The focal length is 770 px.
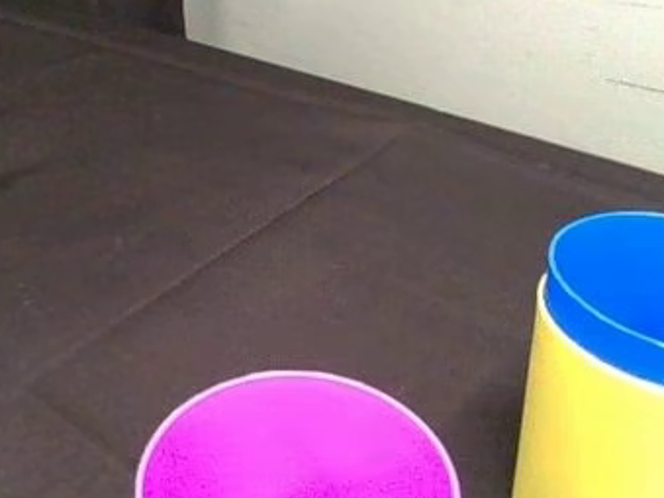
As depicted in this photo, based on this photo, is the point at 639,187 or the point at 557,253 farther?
the point at 639,187

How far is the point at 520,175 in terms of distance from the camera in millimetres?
449

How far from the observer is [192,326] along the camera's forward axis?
12.55 inches

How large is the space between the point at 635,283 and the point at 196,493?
0.136 m

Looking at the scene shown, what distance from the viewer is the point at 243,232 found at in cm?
38.5

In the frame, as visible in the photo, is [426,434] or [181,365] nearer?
[426,434]

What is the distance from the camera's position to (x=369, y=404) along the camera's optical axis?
0.175 m

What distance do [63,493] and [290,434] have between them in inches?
4.05

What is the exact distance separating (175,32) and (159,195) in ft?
1.589

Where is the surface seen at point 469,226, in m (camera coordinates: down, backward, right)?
(-0.011, -0.402, 0.067)

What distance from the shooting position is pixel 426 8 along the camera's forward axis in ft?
2.622

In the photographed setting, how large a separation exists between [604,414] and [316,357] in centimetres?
13.8

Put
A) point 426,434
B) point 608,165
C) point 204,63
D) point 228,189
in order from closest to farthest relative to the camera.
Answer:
point 426,434, point 228,189, point 608,165, point 204,63

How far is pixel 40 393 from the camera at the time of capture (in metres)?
0.278

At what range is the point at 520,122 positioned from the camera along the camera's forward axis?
31.05 inches

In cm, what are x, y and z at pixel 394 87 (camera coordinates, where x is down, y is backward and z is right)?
(-17.2, -85.8, 6.4)

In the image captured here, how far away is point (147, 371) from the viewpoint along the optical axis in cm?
29.3

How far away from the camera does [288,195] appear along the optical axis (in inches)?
16.49

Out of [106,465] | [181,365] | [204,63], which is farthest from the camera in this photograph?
[204,63]

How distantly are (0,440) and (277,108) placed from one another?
31.5 centimetres

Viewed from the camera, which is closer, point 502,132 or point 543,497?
point 543,497

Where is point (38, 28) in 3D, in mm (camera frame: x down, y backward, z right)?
(-189, -647, -252)

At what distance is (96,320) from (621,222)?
204mm
